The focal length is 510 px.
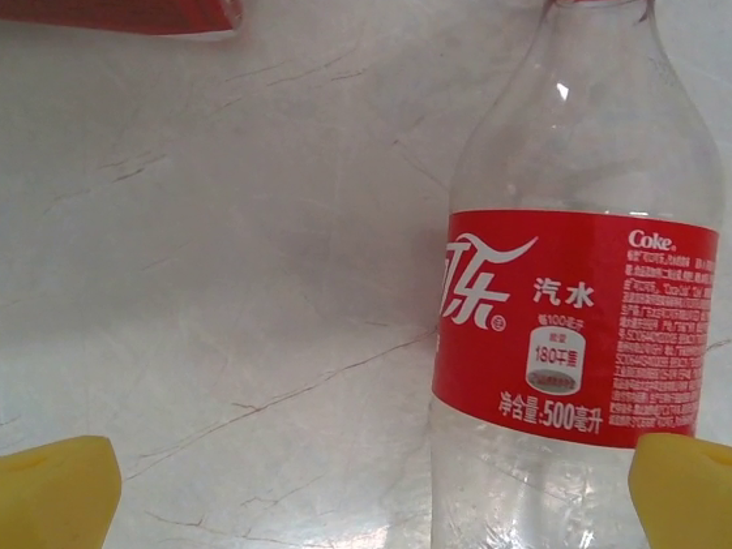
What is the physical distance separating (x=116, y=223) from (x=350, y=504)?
0.362 feet

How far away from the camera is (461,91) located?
0.16 m

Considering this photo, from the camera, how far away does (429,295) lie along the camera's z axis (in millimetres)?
158

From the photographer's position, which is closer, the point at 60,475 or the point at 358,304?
the point at 60,475

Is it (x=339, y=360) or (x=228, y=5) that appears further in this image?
(x=339, y=360)

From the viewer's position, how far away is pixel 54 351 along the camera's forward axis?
0.15m

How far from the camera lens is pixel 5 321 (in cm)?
15.1

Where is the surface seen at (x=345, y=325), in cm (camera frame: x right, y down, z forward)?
(-0.6, 1.5, 15.7)

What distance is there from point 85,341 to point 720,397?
0.656ft

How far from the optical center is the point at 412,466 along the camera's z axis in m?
0.16

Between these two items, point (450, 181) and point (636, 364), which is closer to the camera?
point (636, 364)

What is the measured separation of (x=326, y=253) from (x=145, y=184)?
58 millimetres

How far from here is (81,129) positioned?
150 millimetres

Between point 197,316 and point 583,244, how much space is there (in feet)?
0.36

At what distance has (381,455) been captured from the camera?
0.519ft

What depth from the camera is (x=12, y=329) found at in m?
0.15

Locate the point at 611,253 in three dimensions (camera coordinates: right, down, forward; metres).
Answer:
(0.048, -0.004, 0.100)

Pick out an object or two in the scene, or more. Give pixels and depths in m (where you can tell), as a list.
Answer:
- worktop (221, 279): 0.154 m
- Coke bottle (573, 320)
